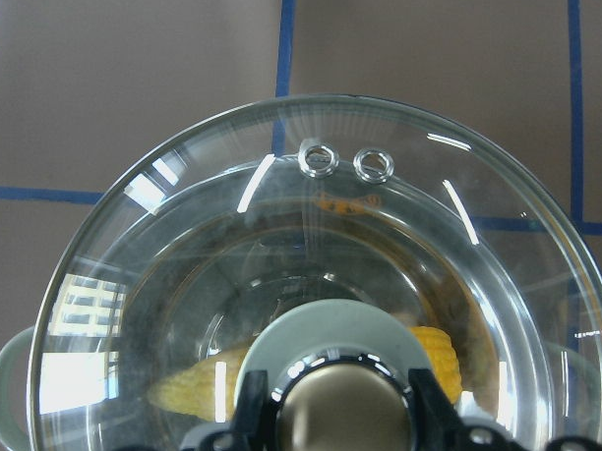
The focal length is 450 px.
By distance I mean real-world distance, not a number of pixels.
[request] Between the point at <486, 314> and the point at <340, 323>, what's the distance?
[reply] That's roughly 9.3 cm.
[request] Which one is less deep in the scene, the point at <251, 389> or the point at <173, 190>?
[reply] the point at <251, 389>
[request] Compute the depth of the point at <282, 158> in camera coordinates.
[reply] Somewhere near 21.3 cm.
[request] How far is the point at <340, 323> from where the picture was taken?
[reply] I'd estimate 15.7 cm.
